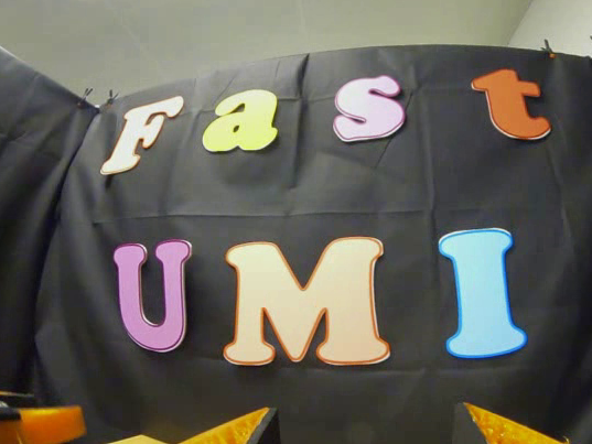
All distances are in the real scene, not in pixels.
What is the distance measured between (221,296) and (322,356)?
11.35 inches

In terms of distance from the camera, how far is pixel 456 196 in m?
0.765

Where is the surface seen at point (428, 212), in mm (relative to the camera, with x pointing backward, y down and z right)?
(-775, -29, 302)

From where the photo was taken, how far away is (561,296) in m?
0.585

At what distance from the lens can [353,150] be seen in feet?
2.961

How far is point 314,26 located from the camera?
226.5 centimetres

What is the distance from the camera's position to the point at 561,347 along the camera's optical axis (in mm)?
550

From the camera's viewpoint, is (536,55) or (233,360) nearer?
(233,360)

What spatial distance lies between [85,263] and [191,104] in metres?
0.696

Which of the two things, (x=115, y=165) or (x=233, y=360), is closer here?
(x=233, y=360)

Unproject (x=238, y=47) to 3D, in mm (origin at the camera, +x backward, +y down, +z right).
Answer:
(-2556, -1602, -539)

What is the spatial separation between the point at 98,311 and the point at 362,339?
0.781 metres

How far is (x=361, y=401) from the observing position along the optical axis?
2.141 feet

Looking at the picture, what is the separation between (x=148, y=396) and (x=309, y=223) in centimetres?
69.5

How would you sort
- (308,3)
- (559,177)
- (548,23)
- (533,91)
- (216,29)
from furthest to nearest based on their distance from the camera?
(216,29) → (308,3) → (548,23) → (533,91) → (559,177)

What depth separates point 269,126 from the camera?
1.006m

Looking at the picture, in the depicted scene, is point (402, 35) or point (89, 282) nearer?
point (89, 282)

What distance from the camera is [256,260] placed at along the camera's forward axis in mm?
832

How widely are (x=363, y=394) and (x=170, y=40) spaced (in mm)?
3035

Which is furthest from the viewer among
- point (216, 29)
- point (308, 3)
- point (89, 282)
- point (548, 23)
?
point (216, 29)

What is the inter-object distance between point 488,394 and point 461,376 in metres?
0.081

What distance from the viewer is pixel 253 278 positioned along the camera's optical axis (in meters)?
0.818

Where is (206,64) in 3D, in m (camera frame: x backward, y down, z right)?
(-2.773, -1.559, -0.847)
